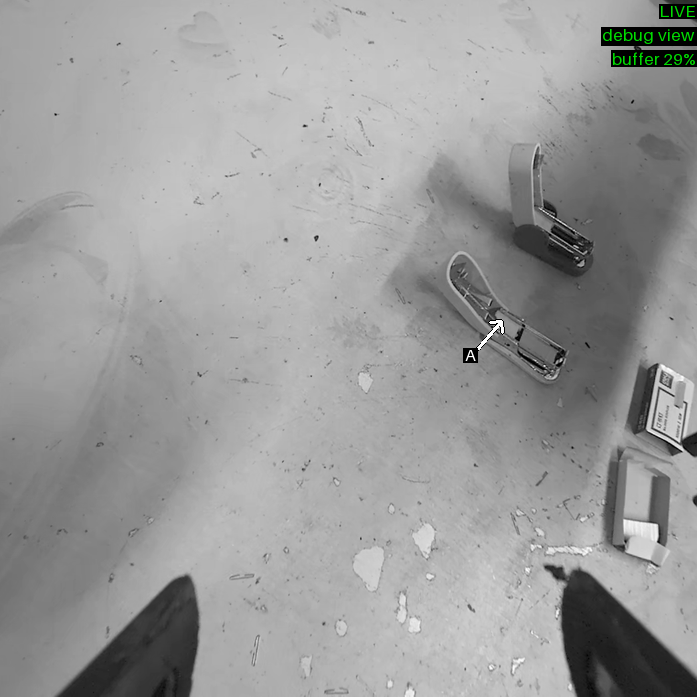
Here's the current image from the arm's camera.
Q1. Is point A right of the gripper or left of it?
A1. Right

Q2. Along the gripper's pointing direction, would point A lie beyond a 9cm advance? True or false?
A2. True

